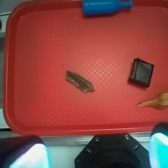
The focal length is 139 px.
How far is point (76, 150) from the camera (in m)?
0.285
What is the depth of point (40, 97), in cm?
29.1
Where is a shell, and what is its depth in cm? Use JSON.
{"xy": [160, 100], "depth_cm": 27.3}
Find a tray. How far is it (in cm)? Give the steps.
Position in the image: (41, 46)
Edge pixels: (97, 15), (101, 133)
Apparent size = √((101 - 97)² + (133 - 15)²) = 118 px
True size ≈ 26.0 cm
Distance = focal length × true size / apparent size = 139 × 26.0 / 118 = 30.6 cm
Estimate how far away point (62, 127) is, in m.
0.282
